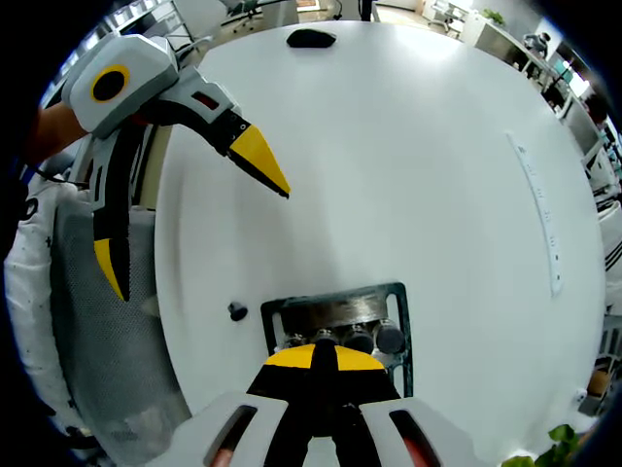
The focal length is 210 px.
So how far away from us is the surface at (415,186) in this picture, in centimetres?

approximately 20.0 centimetres

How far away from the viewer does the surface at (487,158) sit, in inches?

approximately 8.0 inches

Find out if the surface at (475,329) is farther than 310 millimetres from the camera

no

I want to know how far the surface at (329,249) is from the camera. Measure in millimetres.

approximately 195 millimetres

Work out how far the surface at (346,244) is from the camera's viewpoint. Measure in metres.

approximately 0.195 metres

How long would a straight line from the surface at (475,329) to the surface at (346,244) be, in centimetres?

approximately 18.1 centimetres

